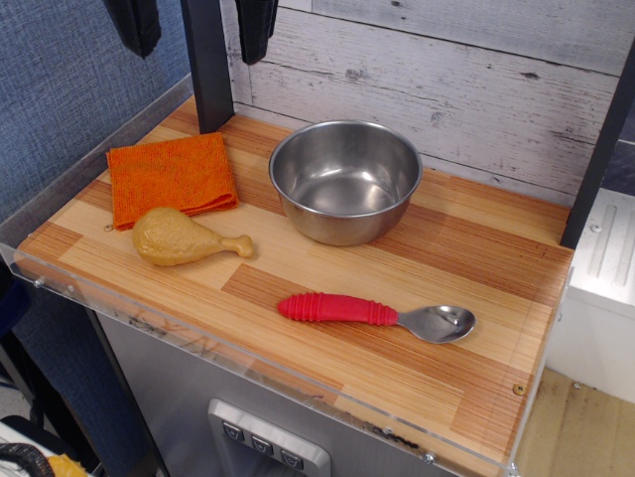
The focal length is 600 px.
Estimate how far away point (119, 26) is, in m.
0.280
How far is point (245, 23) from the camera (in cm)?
27.3
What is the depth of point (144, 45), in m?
0.291
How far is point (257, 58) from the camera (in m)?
0.287
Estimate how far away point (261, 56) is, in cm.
28.8
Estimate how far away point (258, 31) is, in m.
0.275
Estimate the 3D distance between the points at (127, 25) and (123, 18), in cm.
0.4
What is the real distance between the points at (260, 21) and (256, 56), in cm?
1.9
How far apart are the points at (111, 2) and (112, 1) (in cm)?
0.1
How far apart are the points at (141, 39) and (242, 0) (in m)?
0.056
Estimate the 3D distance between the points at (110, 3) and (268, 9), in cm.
7.1
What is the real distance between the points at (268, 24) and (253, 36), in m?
0.009
